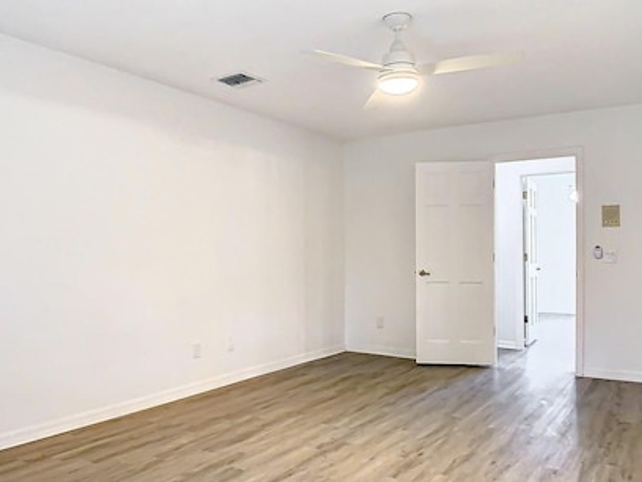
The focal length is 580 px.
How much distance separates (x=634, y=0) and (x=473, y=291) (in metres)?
3.45

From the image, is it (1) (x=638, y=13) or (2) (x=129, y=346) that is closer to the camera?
(1) (x=638, y=13)

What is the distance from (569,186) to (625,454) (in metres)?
8.35

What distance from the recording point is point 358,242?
6944 millimetres

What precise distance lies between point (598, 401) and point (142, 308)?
12.1 feet

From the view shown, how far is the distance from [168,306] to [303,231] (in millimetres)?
2080

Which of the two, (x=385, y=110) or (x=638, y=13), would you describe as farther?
(x=385, y=110)

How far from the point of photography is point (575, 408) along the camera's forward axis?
457cm

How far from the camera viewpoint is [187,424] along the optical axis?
3.99m

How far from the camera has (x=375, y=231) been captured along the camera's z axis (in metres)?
6.84

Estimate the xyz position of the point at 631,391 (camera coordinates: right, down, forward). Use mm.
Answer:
(2645, 1293, 5136)

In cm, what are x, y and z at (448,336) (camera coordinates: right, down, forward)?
(133, 101, 622)

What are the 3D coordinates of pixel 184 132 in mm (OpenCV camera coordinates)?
(-1136, -894, 4810)

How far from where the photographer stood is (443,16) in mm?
3379

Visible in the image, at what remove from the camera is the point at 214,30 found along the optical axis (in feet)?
11.5

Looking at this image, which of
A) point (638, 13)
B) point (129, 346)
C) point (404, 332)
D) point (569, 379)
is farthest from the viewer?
point (404, 332)

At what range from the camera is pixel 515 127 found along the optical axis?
6.06 m

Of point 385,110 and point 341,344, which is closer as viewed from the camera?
point 385,110

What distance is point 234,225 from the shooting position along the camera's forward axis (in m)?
5.34

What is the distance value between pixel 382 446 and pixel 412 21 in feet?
8.36

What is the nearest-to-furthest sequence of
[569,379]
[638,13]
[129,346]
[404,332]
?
[638,13] < [129,346] < [569,379] < [404,332]

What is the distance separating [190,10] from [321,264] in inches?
148

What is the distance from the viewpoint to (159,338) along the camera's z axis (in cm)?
452
